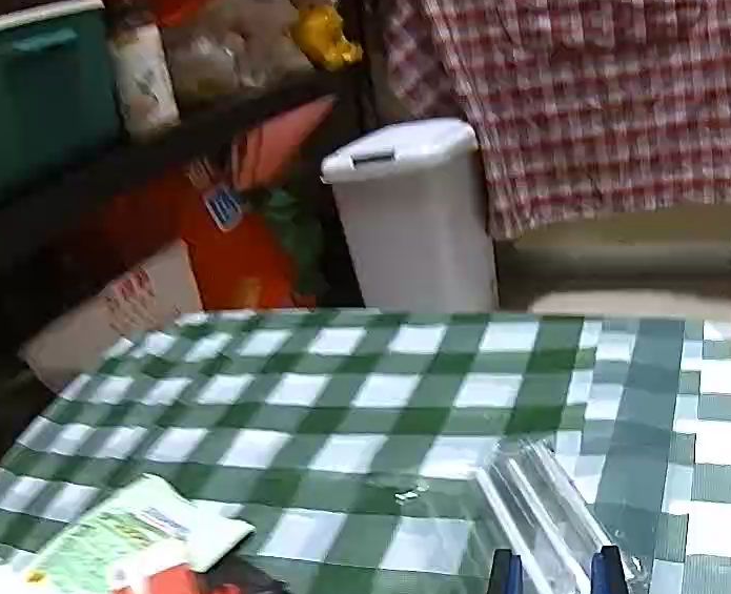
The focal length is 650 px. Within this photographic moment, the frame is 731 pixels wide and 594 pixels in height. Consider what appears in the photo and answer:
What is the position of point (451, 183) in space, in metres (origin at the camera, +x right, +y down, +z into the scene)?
(0.115, -0.160, 0.897)

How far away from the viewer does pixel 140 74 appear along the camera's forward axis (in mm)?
634

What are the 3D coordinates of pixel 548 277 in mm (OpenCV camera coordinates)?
(332, -40, 1154)

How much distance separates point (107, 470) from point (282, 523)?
5.98 inches

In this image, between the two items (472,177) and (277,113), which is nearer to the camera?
(277,113)

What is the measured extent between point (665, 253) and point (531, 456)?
89.8cm

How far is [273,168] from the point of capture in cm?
92.9

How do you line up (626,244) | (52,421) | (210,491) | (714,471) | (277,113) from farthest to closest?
1. (626,244)
2. (277,113)
3. (52,421)
4. (210,491)
5. (714,471)

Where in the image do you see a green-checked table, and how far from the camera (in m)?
[363,409], 0.357 m

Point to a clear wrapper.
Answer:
(542, 509)

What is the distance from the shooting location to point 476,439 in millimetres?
305

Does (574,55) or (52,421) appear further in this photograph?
(574,55)

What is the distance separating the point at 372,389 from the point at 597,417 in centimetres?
13.5

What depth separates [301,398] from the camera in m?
0.384

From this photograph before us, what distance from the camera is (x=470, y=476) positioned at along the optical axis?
28.0 cm

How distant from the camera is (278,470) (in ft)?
1.065

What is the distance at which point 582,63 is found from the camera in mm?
912

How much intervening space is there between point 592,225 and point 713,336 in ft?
2.493

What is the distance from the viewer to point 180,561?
229mm
